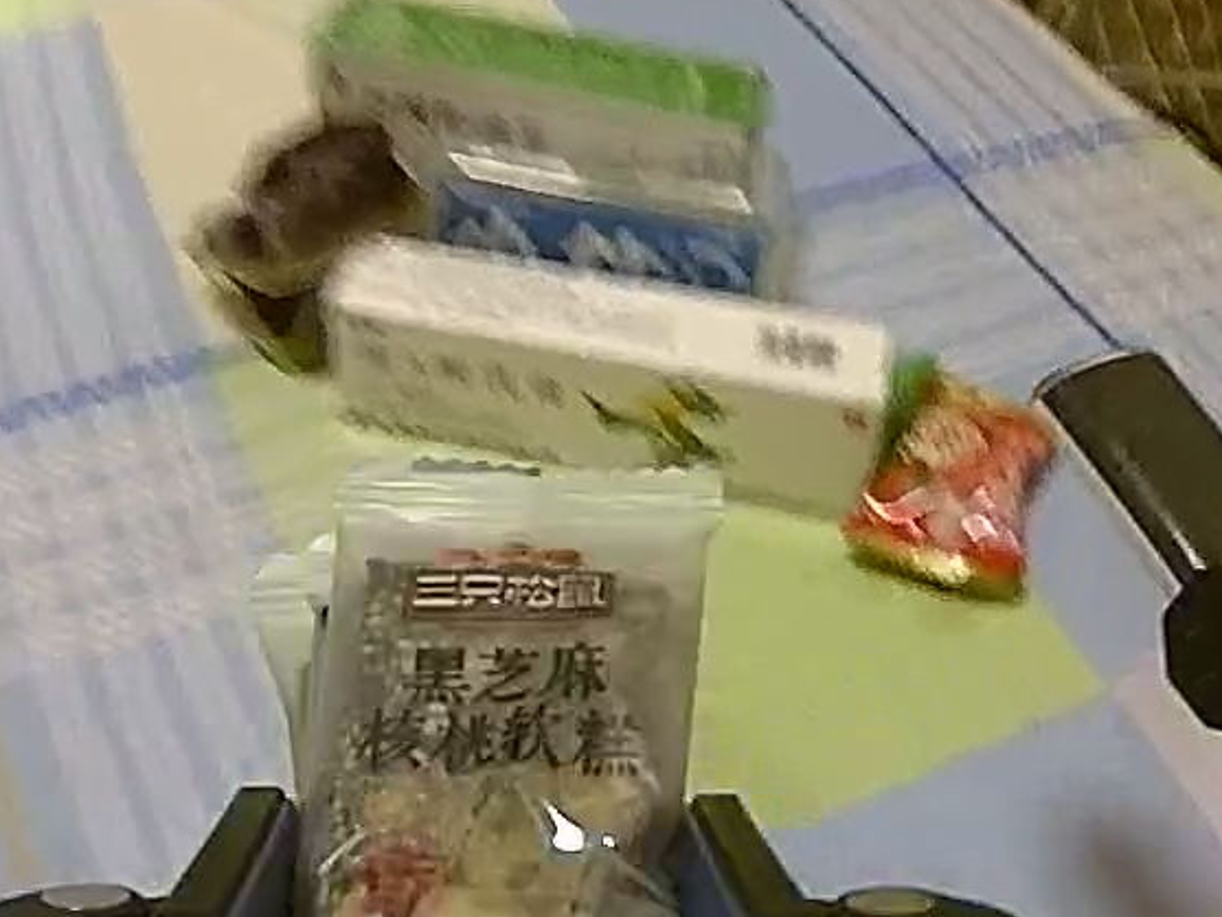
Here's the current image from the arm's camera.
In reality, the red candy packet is 0.035 m wide.
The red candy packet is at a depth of 0.366 m.
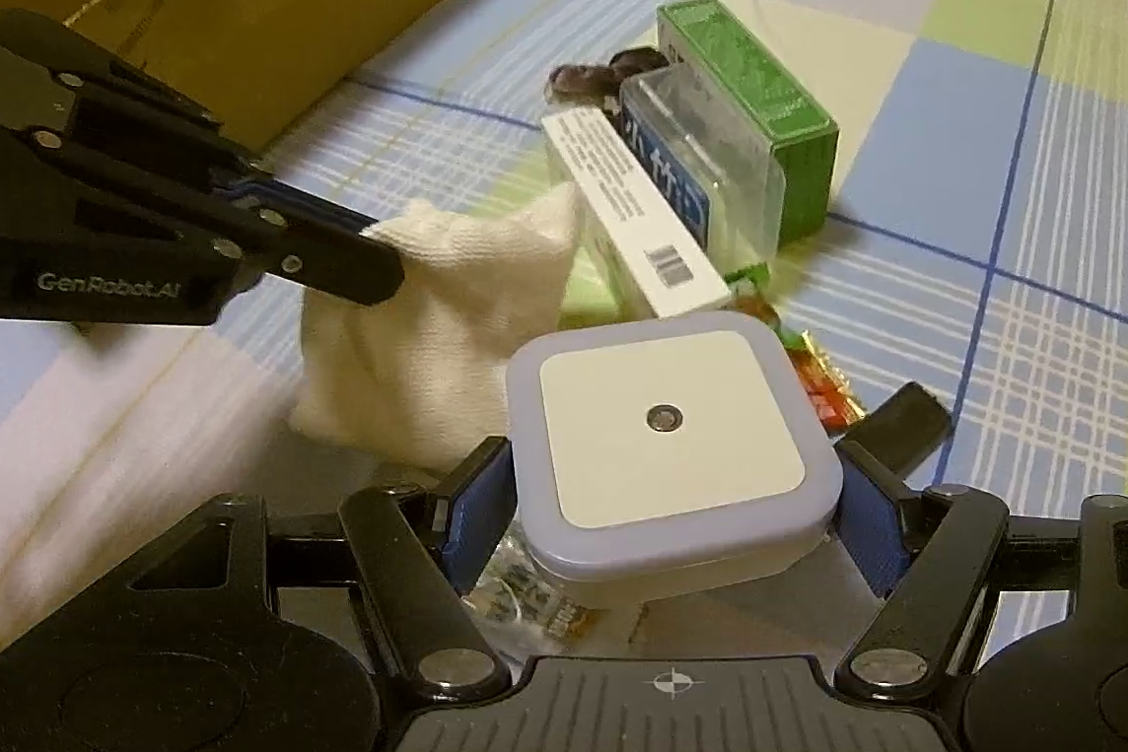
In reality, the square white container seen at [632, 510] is 0.057 m wide.
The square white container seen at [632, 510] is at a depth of 0.120 m.
